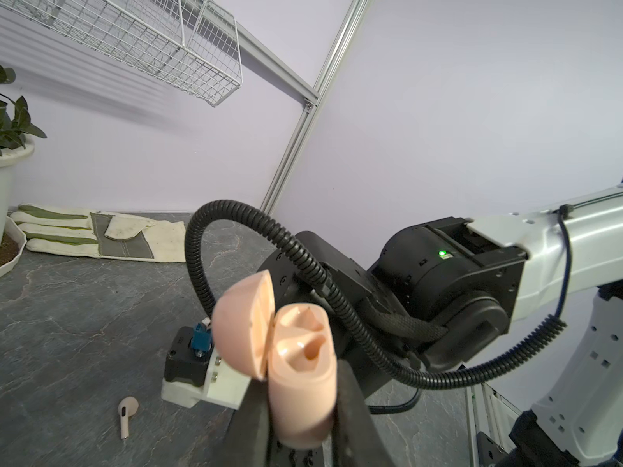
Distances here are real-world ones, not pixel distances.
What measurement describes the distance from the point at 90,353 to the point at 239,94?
559 millimetres

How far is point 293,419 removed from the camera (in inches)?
2.72

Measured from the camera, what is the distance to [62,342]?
0.26 m

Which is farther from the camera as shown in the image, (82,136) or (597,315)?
(82,136)

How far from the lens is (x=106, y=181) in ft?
1.56

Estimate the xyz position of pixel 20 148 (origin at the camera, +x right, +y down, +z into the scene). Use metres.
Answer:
(-0.302, -0.083, 0.252)

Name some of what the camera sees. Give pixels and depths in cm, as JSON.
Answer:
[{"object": "peach-pink charging case", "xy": [301, 364], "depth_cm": 7.5}]

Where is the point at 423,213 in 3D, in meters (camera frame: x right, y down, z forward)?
(0.302, -0.052, 0.732)

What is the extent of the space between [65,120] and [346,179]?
0.66 m

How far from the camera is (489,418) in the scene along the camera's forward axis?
56.4 centimetres

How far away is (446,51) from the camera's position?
2.249ft

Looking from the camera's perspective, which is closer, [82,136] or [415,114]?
[82,136]

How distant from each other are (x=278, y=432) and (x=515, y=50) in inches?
33.74

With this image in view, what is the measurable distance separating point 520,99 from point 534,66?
0.219 feet

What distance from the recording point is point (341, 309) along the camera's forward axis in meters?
0.14

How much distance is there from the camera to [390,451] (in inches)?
14.50

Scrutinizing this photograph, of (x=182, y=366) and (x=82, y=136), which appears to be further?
(x=82, y=136)

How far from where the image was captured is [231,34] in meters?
0.47
